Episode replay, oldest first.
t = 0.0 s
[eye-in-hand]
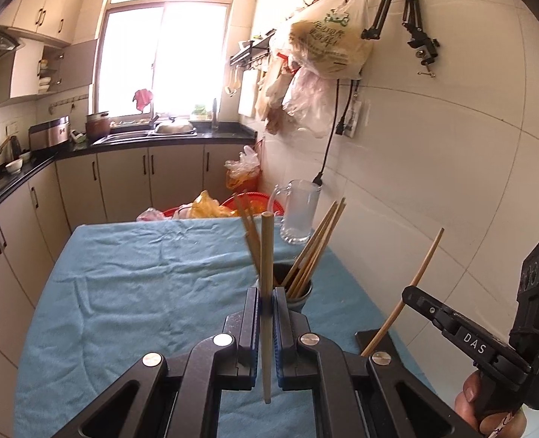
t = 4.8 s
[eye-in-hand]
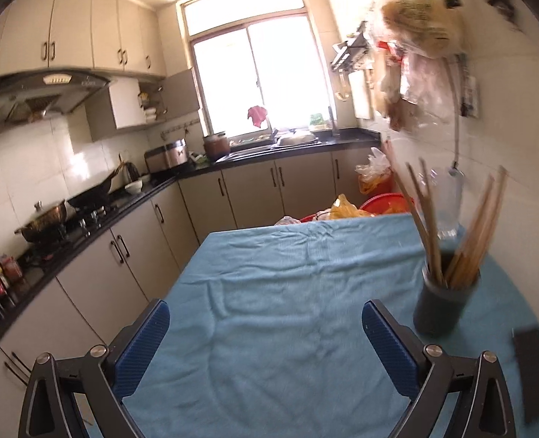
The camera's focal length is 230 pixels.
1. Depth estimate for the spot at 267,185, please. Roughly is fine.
5 feet.
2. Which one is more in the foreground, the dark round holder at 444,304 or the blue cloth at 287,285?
The dark round holder.
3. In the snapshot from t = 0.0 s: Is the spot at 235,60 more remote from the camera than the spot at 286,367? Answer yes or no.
Yes.
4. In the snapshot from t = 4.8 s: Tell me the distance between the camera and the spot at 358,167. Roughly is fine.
4 feet.
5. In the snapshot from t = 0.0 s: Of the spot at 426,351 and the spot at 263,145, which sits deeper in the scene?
The spot at 263,145.
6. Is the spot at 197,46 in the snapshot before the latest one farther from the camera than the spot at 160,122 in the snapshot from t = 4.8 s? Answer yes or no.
No.
